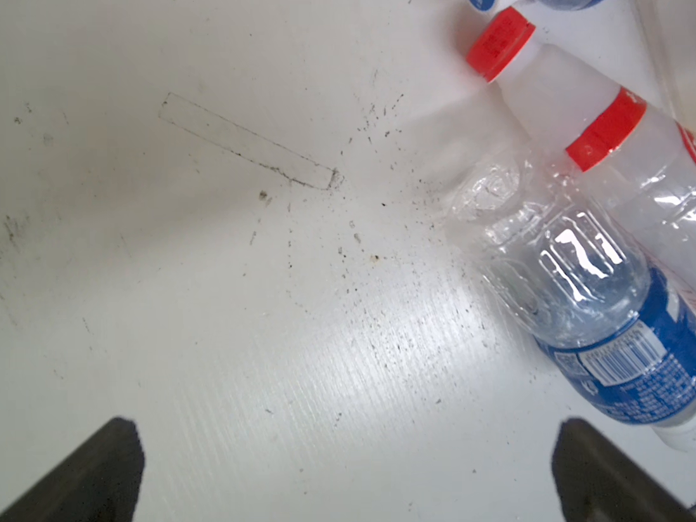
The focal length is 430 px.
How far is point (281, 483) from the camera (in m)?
0.21
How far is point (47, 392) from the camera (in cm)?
19.0
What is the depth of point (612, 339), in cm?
17.4
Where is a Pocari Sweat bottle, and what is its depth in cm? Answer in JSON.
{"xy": [572, 277], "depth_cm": 17.0}
